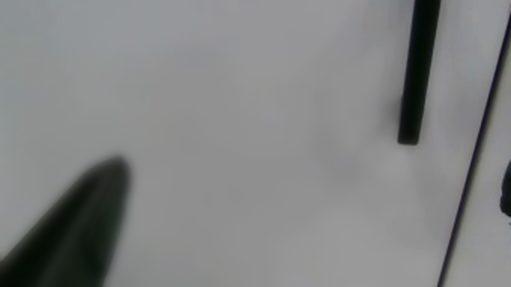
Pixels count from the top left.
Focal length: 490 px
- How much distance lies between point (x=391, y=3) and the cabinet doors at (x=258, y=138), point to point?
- It's about 4.3 in.
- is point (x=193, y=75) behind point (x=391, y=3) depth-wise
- Yes
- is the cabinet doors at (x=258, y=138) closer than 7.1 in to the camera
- No
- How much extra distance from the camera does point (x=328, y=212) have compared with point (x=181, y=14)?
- That's about 1.9 in.
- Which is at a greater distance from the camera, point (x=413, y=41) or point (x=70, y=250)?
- It's point (x=413, y=41).
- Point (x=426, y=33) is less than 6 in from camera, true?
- No
